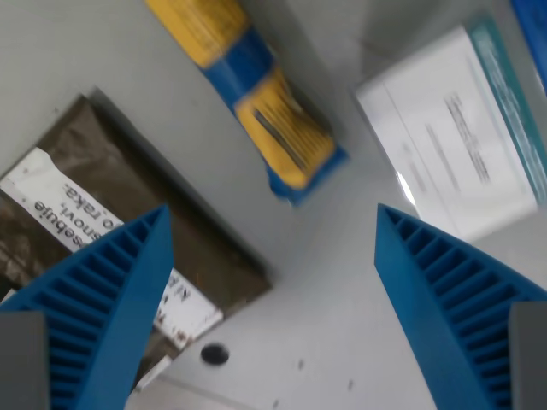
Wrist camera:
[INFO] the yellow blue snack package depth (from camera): 8.7 in
